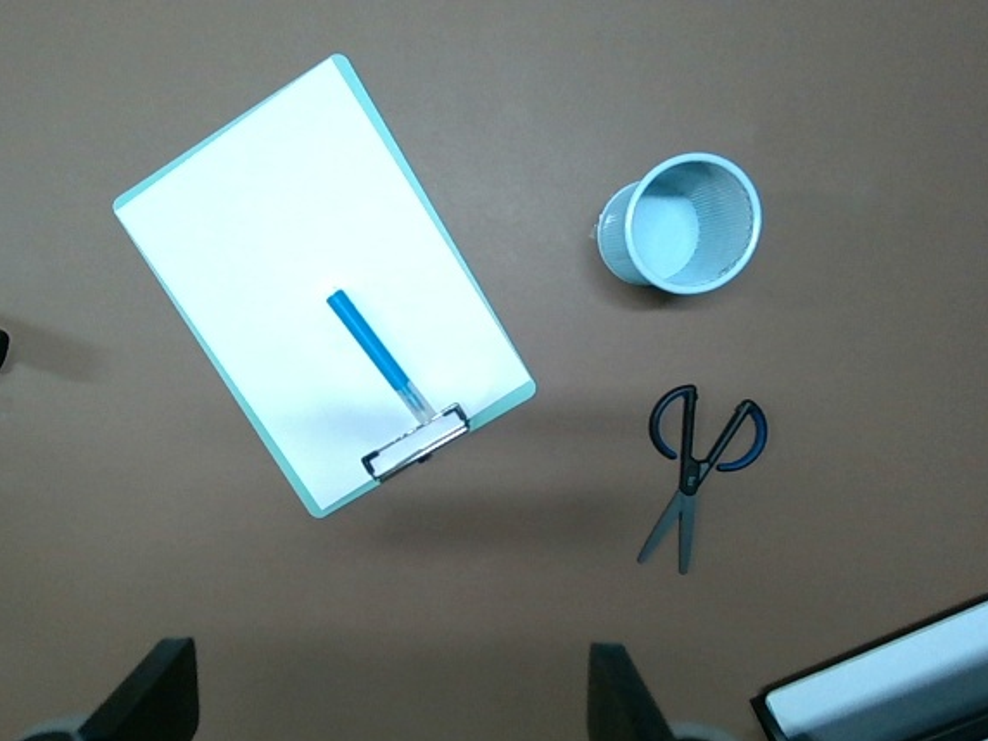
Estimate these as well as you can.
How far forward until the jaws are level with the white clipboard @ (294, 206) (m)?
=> 0.394 metres
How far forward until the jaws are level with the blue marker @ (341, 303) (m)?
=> 0.385 metres
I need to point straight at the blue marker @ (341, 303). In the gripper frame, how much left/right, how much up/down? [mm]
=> left: 67 millimetres, up: 107 millimetres
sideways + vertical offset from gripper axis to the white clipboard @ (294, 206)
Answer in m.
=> left: 0.104 metres, up: 0.184 metres
